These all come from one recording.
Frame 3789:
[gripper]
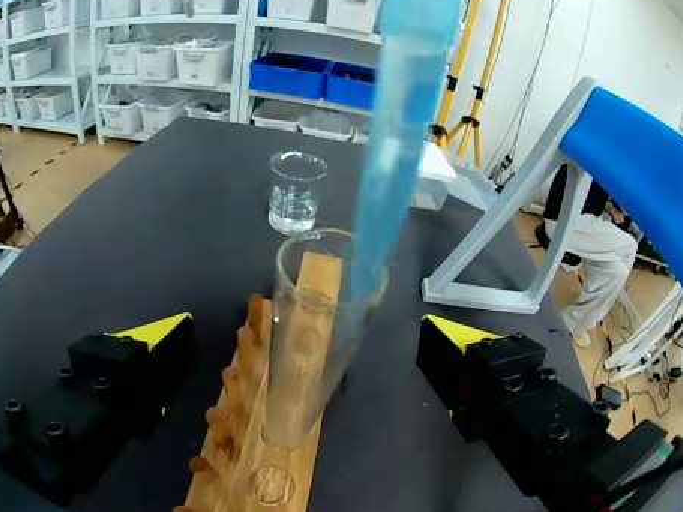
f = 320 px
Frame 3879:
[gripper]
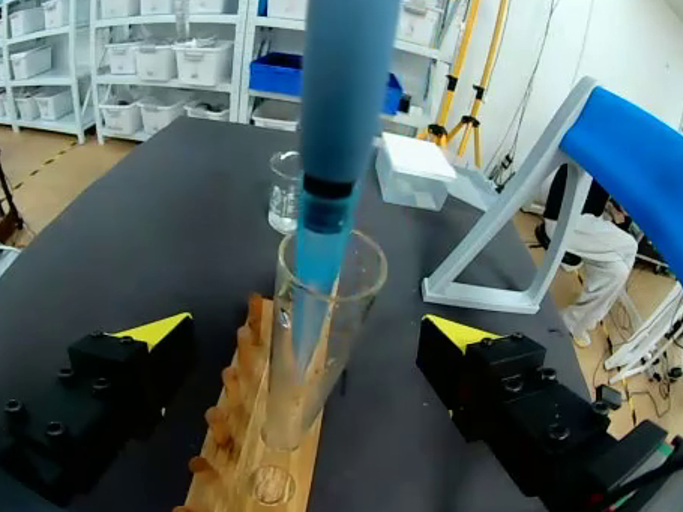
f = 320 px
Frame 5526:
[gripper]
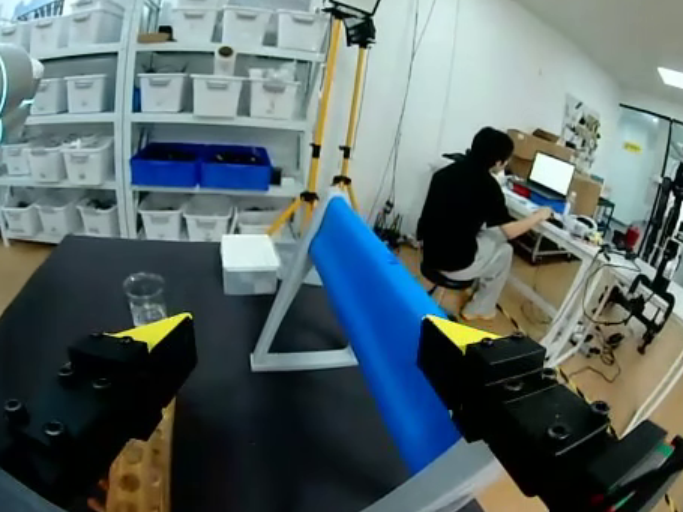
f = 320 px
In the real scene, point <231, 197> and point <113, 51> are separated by 129 centimetres, point to point.
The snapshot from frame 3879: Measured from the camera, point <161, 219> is 34 centimetres away.
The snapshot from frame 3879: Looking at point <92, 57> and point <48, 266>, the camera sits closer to point <48, 266>.
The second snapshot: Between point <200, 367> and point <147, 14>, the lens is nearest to point <200, 367>.
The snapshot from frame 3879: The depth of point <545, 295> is 38 centimetres.
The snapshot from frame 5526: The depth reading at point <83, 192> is 169 centimetres.
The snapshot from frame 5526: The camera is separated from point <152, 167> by 150 centimetres.
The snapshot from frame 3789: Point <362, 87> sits 148 centimetres from the camera.
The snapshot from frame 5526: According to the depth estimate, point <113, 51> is 116 centimetres from the camera.
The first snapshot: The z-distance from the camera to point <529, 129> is 211 centimetres.
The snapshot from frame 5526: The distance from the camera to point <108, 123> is 162 centimetres.
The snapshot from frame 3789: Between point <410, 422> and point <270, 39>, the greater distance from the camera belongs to point <270, 39>.
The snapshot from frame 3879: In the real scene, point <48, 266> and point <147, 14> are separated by 196 centimetres, point to point.
